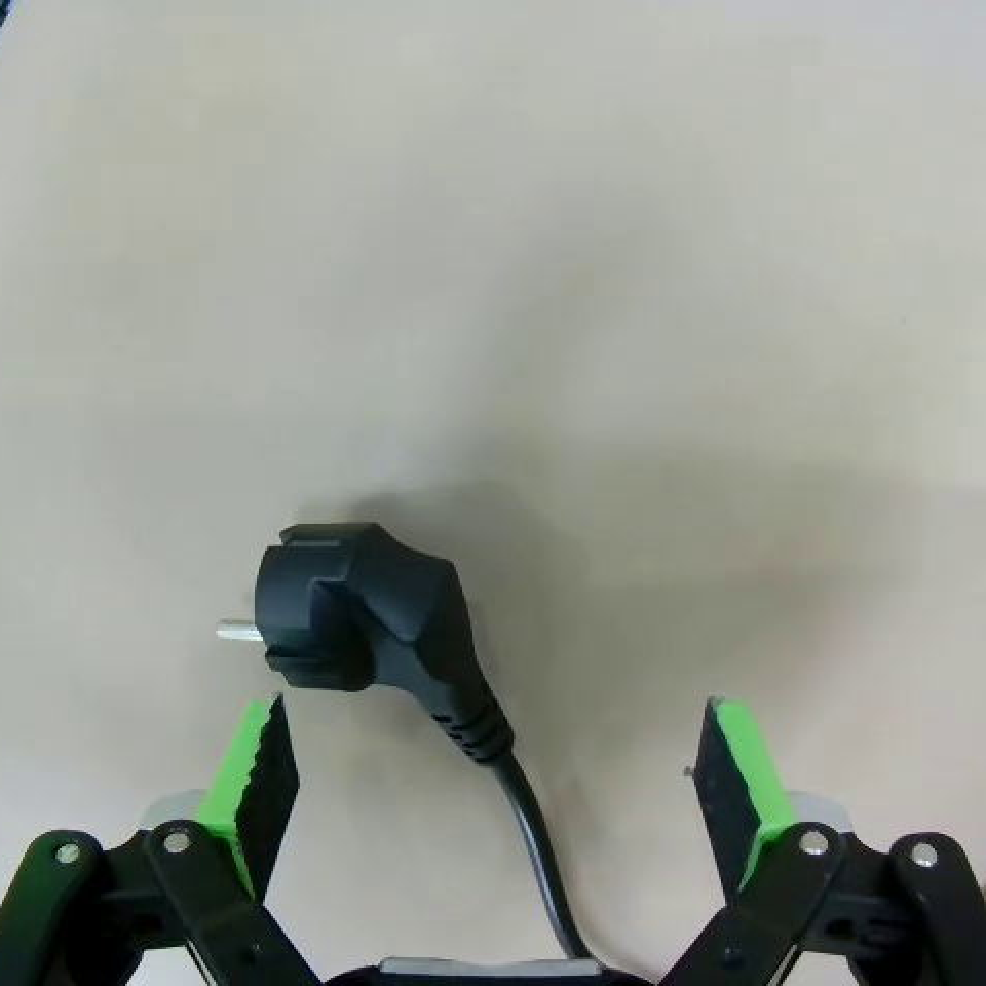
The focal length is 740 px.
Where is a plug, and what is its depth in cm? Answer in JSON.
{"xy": [360, 611], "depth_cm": 14.3}
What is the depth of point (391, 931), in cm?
20.2
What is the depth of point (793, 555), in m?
0.17
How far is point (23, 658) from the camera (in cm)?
18.8
